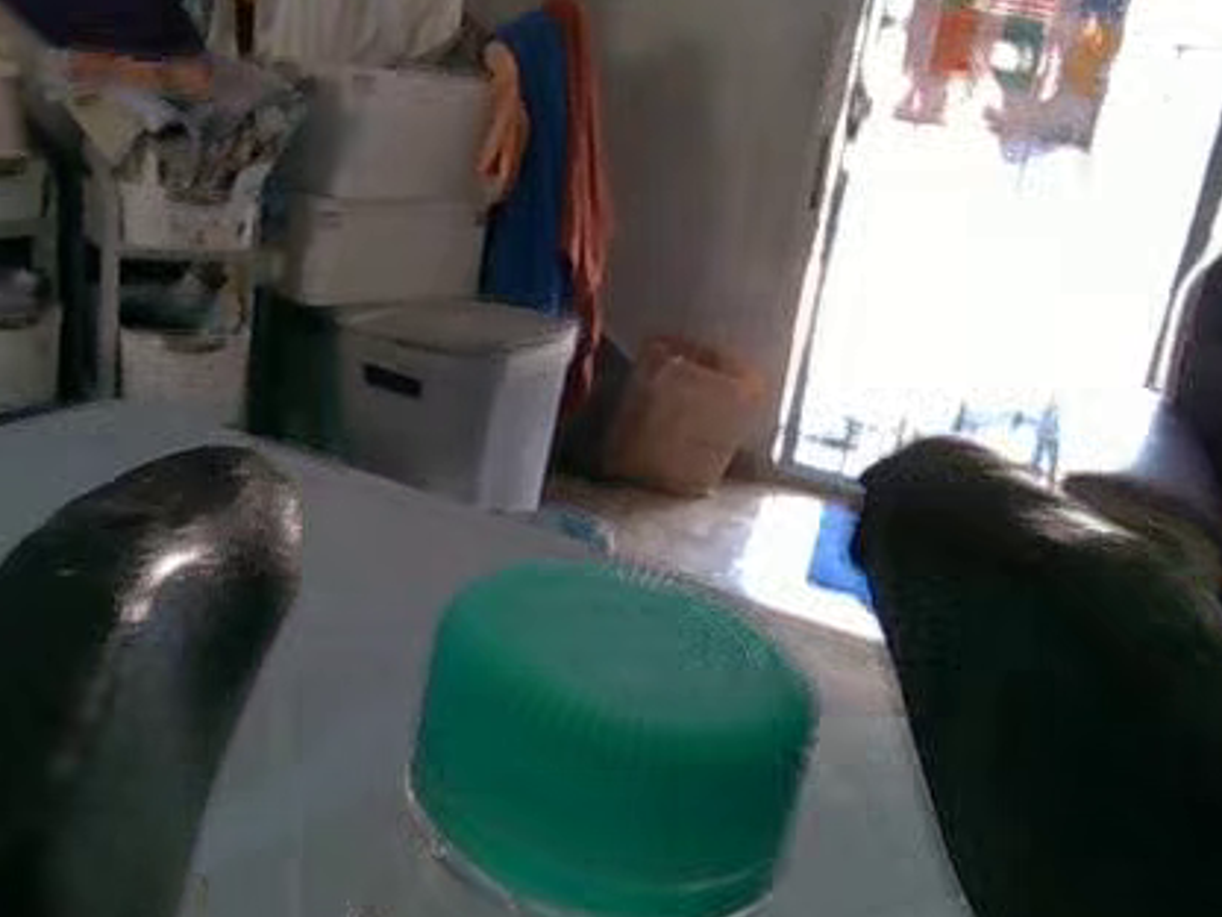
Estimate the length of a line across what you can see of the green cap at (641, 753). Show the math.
Real size ≈ 2.8 cm
Edges: (426, 698), (796, 793)
Apparent size = √((796 - 426)² + (793 - 698)²) = 382 px
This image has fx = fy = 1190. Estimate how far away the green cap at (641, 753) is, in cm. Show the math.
Depth = focal length × real size / apparent size = 1190 × 2.8 / 382 = 8.7 cm
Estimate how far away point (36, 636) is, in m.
0.062
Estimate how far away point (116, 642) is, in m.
0.063
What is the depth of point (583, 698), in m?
0.083
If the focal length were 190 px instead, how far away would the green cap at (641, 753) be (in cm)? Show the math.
Depth = focal length × real size / apparent size = 190 × 2.8 / 382 = 1.4 cm
